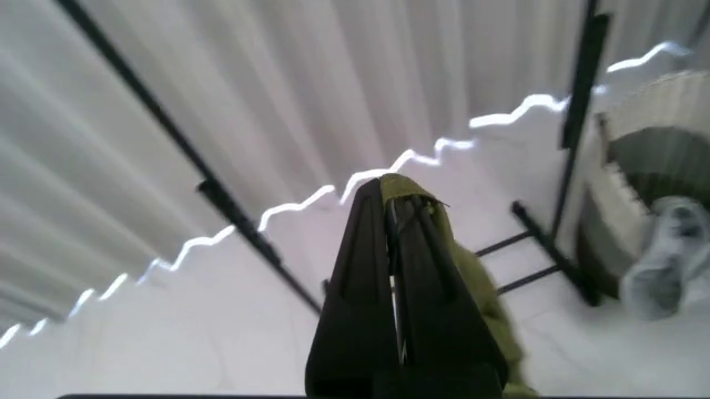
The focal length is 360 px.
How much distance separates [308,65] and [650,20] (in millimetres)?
1380

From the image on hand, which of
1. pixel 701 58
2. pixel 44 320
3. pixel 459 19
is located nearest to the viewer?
pixel 459 19

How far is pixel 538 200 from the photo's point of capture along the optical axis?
128.4 centimetres

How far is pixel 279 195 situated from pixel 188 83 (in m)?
0.577

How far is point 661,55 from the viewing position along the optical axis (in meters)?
1.553

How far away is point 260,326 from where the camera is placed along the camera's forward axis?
50.12 inches

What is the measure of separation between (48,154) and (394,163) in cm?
122.5

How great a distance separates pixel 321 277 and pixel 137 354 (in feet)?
2.473

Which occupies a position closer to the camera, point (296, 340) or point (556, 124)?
point (296, 340)

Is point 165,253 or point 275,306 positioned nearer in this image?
point 275,306

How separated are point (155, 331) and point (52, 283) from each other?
50.3cm

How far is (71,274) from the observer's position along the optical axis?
1.451 m

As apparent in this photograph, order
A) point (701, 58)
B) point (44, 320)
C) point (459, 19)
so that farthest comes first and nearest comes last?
point (44, 320) > point (701, 58) > point (459, 19)

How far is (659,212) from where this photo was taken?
0.630m

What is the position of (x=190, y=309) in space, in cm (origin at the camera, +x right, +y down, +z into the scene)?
(-64.0, 42.5, 140.5)

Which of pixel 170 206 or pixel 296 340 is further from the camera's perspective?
pixel 170 206

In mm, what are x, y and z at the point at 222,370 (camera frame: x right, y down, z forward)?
(-440, 570, 1203)

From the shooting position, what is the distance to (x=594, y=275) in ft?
3.285

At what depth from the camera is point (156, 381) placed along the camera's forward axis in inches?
48.94

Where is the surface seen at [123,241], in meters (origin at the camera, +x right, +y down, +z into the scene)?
(-0.919, 0.156, 1.425)

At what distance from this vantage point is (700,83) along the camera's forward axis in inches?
33.91

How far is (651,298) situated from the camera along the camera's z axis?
66.7 centimetres

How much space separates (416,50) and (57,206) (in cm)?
136.0
